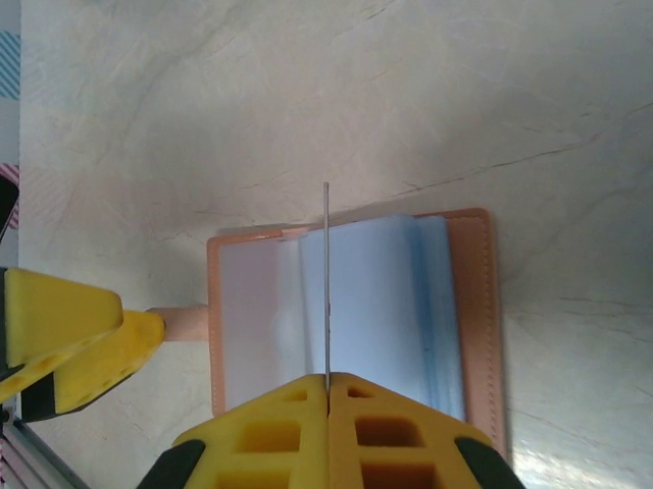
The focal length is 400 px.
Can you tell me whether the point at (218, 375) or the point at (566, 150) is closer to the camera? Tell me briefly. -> The point at (566, 150), by the look of it.
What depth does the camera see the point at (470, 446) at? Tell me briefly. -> The camera is 0.060 m from the point at (470, 446).
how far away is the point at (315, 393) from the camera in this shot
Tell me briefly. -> Estimated at 0.079 m.
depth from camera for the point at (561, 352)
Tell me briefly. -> It's about 0.129 m away.
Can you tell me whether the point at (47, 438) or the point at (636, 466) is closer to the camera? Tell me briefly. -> The point at (636, 466) sits closer.
